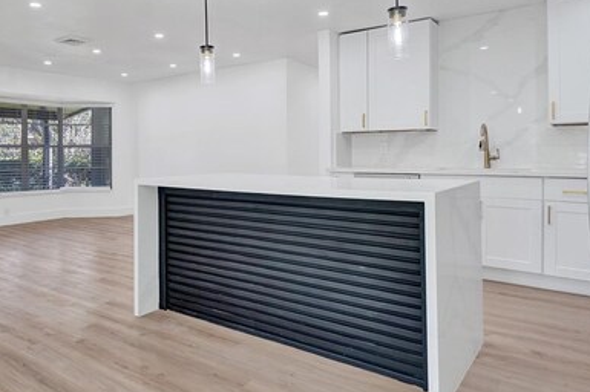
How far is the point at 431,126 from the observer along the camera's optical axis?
4876 millimetres

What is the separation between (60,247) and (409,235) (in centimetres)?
458

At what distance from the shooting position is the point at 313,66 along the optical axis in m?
7.26

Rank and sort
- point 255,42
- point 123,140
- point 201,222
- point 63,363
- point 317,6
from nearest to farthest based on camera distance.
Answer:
point 63,363 < point 201,222 < point 317,6 < point 255,42 < point 123,140

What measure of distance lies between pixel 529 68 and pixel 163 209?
3610 mm

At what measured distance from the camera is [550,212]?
417 cm

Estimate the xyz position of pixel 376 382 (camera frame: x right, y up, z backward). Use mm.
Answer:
(377, -910, -2531)

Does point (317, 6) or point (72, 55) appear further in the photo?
point (72, 55)

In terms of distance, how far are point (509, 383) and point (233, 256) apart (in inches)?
61.7

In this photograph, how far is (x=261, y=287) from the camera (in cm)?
292

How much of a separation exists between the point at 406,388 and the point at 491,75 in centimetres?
340

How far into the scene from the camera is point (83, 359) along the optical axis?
101 inches

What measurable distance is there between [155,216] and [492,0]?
3488 millimetres

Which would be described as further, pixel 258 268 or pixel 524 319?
pixel 524 319

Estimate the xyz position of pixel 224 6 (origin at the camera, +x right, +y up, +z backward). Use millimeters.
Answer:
(-651, 1745, -4109)

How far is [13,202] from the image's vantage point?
7103 millimetres

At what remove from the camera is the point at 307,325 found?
279 centimetres

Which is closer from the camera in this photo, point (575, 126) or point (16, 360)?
point (16, 360)

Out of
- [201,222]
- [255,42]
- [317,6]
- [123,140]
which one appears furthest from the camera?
[123,140]

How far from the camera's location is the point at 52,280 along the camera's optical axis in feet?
13.2

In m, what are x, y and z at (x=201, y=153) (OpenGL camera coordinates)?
(-1.54, 0.69, -7.45)

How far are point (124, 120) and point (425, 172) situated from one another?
5742 millimetres

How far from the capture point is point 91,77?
749 cm
